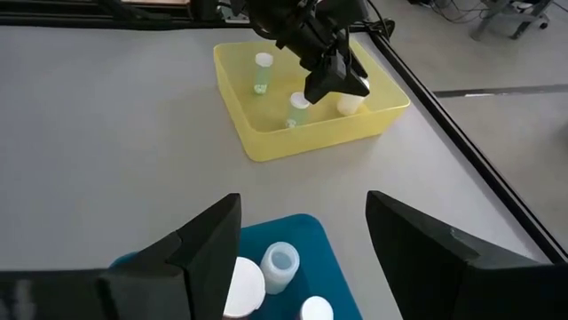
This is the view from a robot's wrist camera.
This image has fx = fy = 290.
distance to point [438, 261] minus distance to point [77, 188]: -254 millimeters
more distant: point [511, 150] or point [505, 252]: point [511, 150]
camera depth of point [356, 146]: 435 millimeters
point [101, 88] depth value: 418 millimeters
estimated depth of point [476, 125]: 1914 millimeters
